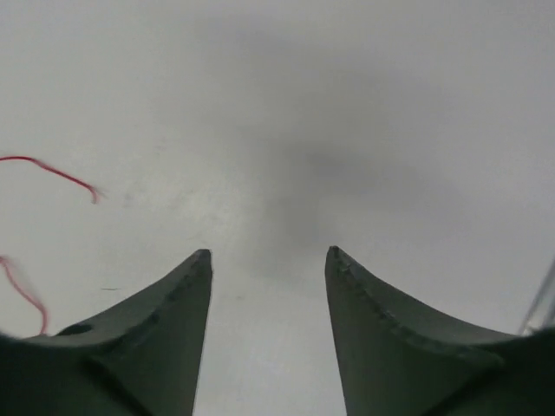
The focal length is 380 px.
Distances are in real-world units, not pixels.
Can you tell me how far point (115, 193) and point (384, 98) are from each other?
0.197 metres

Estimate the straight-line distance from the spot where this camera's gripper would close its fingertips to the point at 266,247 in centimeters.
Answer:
11.4

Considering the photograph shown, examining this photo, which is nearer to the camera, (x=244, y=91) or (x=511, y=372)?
(x=511, y=372)

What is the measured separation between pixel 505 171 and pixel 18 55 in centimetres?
34.3

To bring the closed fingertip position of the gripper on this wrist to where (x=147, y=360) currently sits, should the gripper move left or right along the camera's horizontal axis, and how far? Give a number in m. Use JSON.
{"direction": "left", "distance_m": 0.021}

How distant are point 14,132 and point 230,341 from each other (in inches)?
8.60

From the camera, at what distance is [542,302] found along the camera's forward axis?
0.254 meters

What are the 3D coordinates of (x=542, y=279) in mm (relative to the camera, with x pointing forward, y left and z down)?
(252, -178, 48)

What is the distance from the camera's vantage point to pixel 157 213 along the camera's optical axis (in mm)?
266

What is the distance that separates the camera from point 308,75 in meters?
0.249

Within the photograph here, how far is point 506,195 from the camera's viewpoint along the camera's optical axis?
9.77 inches

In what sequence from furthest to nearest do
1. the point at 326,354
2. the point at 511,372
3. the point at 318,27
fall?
the point at 326,354
the point at 318,27
the point at 511,372

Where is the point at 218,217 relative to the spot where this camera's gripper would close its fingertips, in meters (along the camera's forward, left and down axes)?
(0.114, 0.038, -0.013)

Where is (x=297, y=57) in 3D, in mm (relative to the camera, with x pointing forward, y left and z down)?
(248, -13, -99)

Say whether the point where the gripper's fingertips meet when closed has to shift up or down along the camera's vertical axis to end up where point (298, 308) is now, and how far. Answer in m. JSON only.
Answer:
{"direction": "down", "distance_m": 0.053}

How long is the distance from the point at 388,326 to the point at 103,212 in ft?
0.806

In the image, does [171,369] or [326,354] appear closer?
[171,369]

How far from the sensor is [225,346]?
27.3 centimetres

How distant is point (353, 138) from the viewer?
0.251 m

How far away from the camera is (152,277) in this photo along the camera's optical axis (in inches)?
10.68

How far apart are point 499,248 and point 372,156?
0.345 feet

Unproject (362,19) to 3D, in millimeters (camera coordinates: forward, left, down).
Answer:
(243, -55, -122)

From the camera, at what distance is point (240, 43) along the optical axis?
0.819 feet

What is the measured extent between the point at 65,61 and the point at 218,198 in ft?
0.472

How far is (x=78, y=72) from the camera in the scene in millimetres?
259

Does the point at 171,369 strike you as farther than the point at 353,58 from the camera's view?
No

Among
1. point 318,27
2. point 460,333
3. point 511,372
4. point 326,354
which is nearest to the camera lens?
point 511,372
